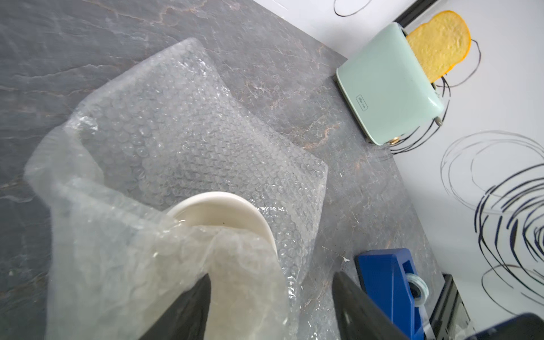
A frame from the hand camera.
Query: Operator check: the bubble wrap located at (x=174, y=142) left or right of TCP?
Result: Left
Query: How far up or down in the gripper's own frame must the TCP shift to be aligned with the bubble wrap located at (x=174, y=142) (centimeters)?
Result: 2.3 centimeters up
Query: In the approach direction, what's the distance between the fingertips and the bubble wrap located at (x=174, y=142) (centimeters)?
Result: 13.1 centimeters
